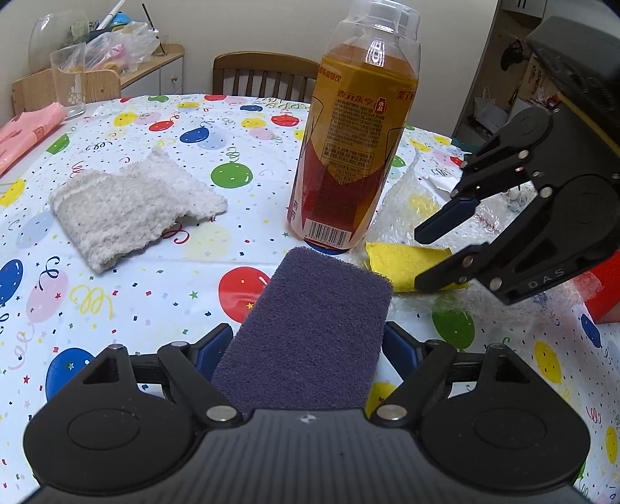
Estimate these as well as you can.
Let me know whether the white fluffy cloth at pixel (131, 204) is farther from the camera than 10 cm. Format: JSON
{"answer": true}

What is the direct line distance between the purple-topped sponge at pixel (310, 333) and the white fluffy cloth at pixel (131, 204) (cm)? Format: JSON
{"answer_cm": 17}

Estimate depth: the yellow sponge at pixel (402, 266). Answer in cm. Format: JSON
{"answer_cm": 20}

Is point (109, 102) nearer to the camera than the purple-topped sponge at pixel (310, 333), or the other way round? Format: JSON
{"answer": "purple-topped sponge at pixel (310, 333)"}

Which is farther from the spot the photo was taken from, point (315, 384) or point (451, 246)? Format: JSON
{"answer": "point (451, 246)"}

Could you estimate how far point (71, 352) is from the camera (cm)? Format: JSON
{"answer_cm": 12}

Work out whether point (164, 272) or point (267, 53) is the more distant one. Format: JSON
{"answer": "point (267, 53)"}

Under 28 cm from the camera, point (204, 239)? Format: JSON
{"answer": true}

